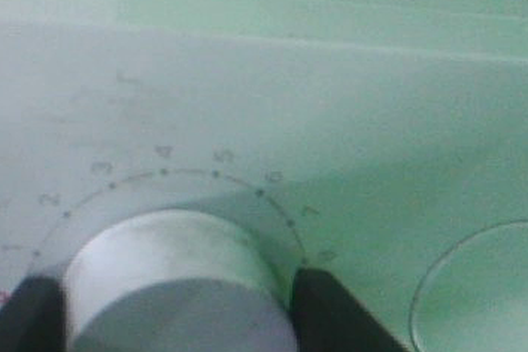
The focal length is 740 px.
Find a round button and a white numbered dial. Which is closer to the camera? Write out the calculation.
Round button: pixel (500, 294), depth ≈ 13.4 cm
White numbered dial: pixel (179, 333), depth ≈ 10.8 cm
Comparison: 10.8 < 13.4
Answer: white numbered dial
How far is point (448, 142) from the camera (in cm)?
11.9
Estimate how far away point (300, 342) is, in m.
0.114
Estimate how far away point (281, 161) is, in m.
0.116
